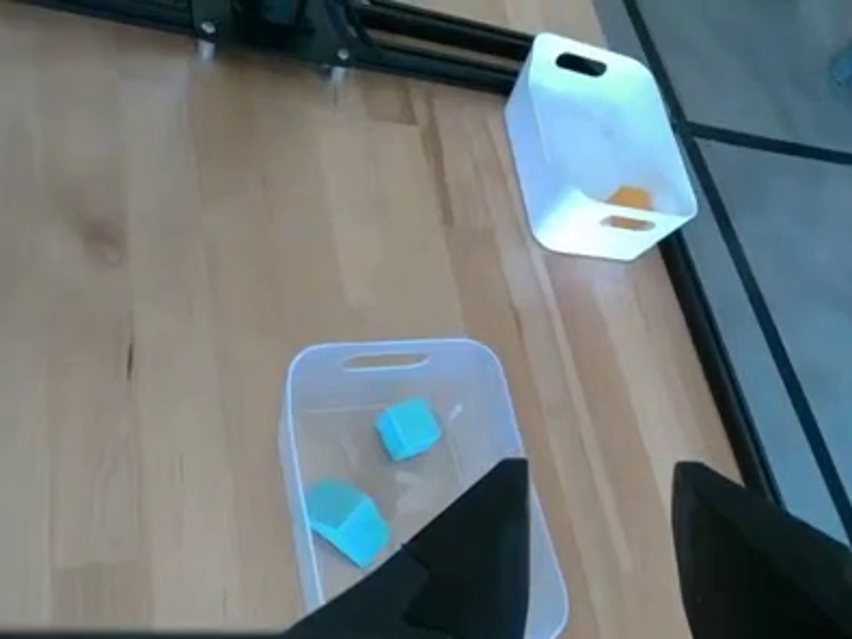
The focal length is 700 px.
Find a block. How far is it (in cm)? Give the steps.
Position in the image: (344, 510)
Endpoints: (328, 540), (365, 494)
Apparent span = √((365 − 328)² + (540 − 494)²) = 59 px
True span ≈ 3.5 cm
Depth = focal length × true span ÷ apparent span = 700 × 3.5 ÷ 59 = 41.5 cm
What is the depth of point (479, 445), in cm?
50.9
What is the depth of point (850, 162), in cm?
294.1
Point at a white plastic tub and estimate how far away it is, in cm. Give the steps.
Position in the image: (592, 141)
Endpoints: (518, 169), (667, 119)
Apparent span = √((667 − 518)² + (169 − 119)²) = 157 px
True span ≈ 15.8 cm
Depth = focal length × true span ÷ apparent span = 700 × 15.8 ÷ 157 = 70.4 cm
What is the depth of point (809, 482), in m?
1.981
